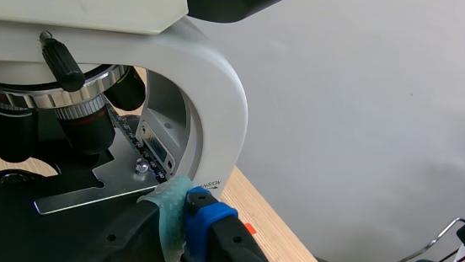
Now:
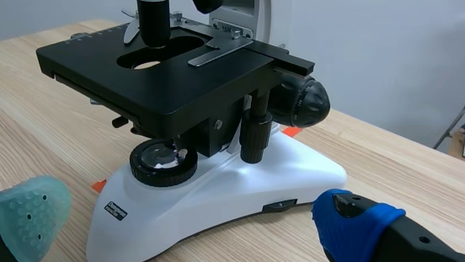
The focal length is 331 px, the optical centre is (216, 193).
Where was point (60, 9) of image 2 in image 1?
out of view
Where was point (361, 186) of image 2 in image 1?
out of view
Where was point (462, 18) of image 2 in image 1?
[453, 162]
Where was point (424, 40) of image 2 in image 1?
[415, 167]
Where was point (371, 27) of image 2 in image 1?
[371, 135]
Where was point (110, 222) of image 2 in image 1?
out of view
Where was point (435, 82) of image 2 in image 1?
[410, 208]
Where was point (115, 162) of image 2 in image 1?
hidden
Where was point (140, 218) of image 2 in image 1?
out of view
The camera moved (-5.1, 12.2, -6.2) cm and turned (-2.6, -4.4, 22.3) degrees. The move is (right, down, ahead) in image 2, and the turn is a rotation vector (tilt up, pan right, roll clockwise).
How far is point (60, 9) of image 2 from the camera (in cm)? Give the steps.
Same point in image 1: out of view, so can't triangulate
Depth ≈ 104.8 cm
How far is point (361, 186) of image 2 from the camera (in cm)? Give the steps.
Same point in image 1: out of view, so can't triangulate
Depth ≈ 43.2 cm
